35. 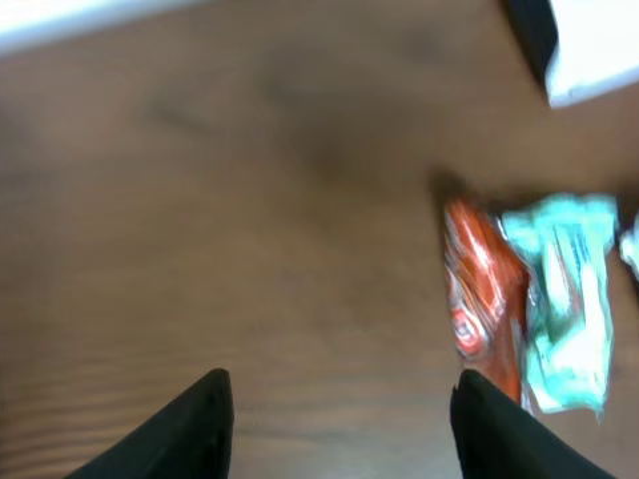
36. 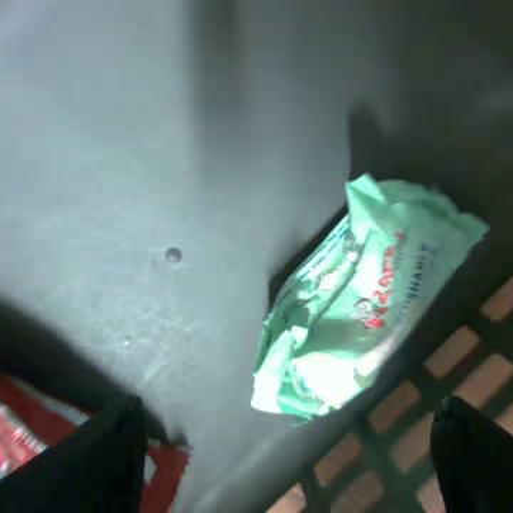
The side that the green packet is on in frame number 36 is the right.
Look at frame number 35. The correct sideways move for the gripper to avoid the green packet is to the left.
